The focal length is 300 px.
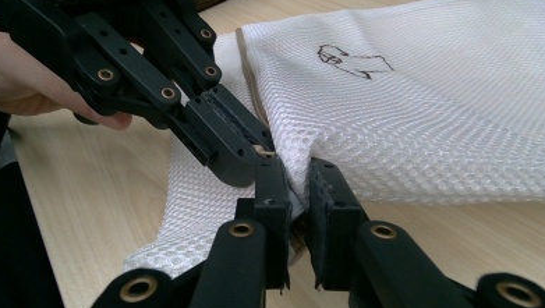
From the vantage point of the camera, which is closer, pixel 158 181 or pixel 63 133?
pixel 158 181

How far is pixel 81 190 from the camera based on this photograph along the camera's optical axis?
0.723ft

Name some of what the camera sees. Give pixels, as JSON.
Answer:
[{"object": "mesh bag", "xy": [421, 110]}]

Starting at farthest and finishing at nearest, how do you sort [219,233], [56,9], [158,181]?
[158,181], [56,9], [219,233]

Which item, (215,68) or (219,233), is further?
(215,68)

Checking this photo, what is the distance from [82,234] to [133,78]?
134mm

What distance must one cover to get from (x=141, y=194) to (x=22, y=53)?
109mm

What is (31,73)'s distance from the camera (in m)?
0.14

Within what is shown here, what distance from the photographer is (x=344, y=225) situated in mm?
71

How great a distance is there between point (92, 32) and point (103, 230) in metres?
0.13

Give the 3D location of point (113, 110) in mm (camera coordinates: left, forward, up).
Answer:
(66, 125, 18)

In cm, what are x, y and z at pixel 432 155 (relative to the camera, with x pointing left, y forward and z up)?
(-6.2, 11.8, -0.1)

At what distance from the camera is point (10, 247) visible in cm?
25.7

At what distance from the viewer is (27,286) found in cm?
23.5

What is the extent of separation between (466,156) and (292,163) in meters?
0.08

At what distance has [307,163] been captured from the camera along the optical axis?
0.10 m

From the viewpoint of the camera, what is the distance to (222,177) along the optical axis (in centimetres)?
13.0

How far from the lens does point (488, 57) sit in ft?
0.80
